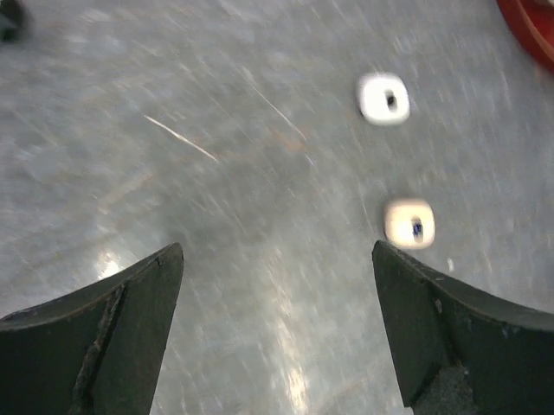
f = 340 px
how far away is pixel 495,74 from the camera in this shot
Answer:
0.426m
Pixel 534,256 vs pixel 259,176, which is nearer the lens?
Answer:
Pixel 259,176
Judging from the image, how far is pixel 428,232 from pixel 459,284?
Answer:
0.262m
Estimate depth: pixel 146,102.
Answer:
0.291m
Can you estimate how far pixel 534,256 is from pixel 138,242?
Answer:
0.456m
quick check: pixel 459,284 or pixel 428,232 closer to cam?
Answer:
Pixel 459,284
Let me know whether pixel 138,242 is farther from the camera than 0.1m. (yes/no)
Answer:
Yes
